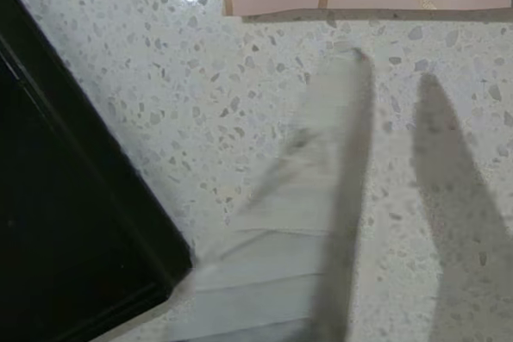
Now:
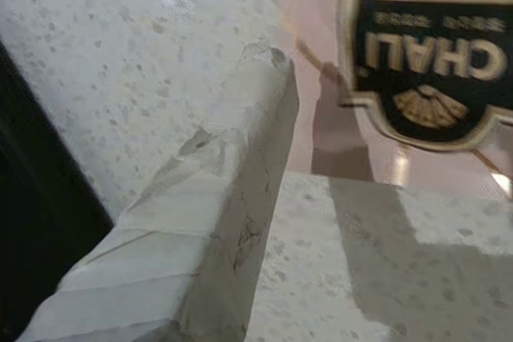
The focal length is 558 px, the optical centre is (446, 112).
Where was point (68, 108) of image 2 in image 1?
out of view
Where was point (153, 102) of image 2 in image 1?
out of view
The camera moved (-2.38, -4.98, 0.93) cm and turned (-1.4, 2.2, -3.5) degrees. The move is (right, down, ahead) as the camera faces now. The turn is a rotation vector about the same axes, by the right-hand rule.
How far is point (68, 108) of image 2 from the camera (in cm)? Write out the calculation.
Match in image 1: out of view, so can't triangulate
Estimated depth ~ 17.0 cm
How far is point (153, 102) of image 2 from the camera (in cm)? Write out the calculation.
Match in image 1: out of view, so can't triangulate
Estimated depth ~ 15.8 cm
